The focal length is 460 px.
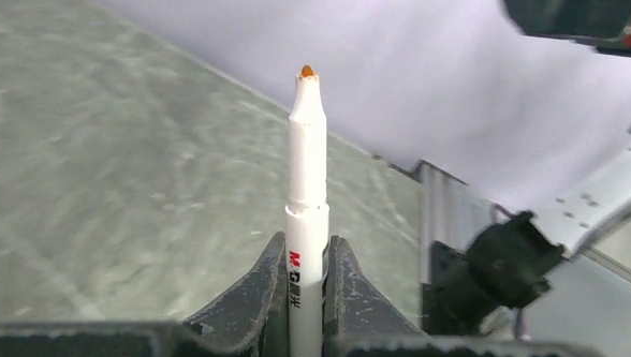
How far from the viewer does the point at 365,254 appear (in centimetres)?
55.1

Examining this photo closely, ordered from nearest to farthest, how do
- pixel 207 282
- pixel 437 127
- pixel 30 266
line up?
pixel 30 266 < pixel 207 282 < pixel 437 127

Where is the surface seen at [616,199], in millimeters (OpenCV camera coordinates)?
(308, 22, 456)

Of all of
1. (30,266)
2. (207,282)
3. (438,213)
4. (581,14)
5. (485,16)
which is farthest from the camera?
(438,213)

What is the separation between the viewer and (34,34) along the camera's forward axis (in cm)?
56.8

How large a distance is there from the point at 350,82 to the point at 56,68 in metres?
0.40

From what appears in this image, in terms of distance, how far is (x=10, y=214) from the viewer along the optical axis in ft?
1.29

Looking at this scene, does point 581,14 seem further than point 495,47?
No

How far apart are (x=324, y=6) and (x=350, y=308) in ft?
2.10

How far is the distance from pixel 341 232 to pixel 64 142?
1.037 feet

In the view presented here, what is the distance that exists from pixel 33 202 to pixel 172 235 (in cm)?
12.0

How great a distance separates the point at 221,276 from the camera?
0.45 m

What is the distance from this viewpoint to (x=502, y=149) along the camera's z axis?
74.1 cm

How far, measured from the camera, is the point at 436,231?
66.0 centimetres

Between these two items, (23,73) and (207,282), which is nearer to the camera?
(207,282)

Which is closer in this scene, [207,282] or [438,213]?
[207,282]

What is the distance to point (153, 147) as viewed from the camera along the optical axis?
525 mm

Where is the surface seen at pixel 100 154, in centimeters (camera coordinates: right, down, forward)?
(-22.0, -2.4, 48.4)

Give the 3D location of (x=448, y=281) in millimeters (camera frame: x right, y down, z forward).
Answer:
(158, 123, 542)

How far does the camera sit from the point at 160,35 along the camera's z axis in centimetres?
74.4

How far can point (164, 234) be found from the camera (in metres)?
0.45

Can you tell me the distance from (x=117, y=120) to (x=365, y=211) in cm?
32.1

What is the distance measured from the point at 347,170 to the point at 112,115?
1.023 feet
